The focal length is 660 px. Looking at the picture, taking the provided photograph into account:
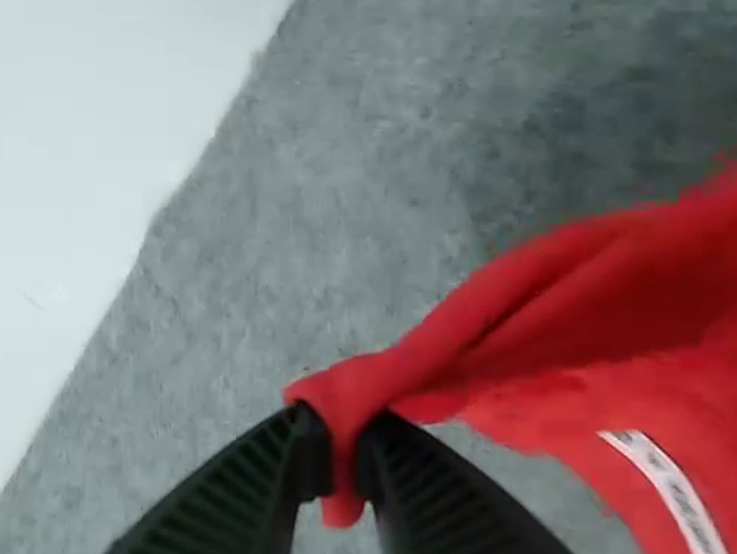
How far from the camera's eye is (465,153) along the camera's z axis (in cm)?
28.8

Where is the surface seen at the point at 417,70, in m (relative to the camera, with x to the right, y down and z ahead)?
(0.022, -0.094, 0.306)

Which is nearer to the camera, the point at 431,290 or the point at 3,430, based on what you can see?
the point at 431,290

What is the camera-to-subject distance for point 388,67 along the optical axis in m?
0.315

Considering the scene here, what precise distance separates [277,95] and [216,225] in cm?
7.7

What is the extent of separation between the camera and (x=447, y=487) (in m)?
0.103

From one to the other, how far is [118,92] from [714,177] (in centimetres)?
26.5

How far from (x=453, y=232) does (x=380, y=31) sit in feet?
0.351

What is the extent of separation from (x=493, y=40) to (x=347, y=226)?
10.5 centimetres

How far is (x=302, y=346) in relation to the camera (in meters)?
0.325

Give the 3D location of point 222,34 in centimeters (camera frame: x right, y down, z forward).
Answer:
(-7.4, -12.3, 34.0)

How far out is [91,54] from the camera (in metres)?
0.304

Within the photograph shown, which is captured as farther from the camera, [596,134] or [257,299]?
[257,299]

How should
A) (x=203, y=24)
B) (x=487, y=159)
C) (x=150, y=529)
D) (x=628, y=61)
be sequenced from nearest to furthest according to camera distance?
(x=150, y=529)
(x=628, y=61)
(x=487, y=159)
(x=203, y=24)

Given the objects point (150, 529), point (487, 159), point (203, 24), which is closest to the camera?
point (150, 529)

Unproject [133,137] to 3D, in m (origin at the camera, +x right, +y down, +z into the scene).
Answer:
(-0.122, -0.072, 0.346)

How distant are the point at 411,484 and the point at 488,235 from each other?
0.610 ft

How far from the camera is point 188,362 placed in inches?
14.48

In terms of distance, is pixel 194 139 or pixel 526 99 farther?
pixel 194 139

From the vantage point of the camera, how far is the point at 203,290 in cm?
36.7

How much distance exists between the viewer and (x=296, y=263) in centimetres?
33.3

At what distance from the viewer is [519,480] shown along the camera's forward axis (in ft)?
0.853

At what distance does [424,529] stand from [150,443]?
0.320 metres
